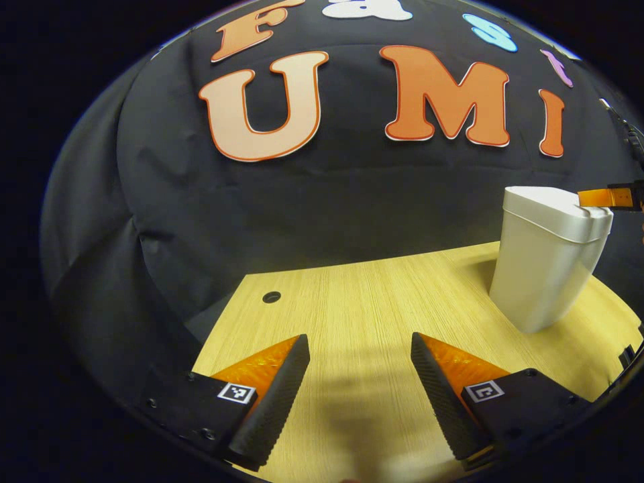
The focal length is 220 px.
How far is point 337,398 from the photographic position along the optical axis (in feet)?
0.702

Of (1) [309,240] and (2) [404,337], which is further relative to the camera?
(1) [309,240]

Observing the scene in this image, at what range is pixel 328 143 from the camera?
14.50 inches

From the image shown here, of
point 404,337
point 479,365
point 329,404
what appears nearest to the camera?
point 479,365

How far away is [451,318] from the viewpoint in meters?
0.313

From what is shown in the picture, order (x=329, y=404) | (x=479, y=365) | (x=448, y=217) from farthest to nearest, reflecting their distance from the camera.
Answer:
1. (x=448, y=217)
2. (x=329, y=404)
3. (x=479, y=365)

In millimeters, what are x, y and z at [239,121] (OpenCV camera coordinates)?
(-172, -261, 336)

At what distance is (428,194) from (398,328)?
323mm

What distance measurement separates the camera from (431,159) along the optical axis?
1.213 feet

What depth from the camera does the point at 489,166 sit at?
1.139 feet

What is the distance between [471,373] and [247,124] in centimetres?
48.5

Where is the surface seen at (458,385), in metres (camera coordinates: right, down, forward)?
(0.057, 0.075, 0.061)

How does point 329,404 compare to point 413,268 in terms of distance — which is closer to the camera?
point 329,404

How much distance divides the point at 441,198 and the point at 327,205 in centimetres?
25.7

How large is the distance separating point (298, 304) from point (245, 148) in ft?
1.205

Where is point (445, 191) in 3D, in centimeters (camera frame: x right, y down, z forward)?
(26.7, -12.8, 40.3)

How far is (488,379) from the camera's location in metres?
0.056

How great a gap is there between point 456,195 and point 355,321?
1.227 ft

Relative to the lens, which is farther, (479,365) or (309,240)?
(309,240)

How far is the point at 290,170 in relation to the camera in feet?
1.305

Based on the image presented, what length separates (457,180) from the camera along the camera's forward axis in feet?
1.238

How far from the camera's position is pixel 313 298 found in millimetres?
432

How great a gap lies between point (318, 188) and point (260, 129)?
0.605 ft
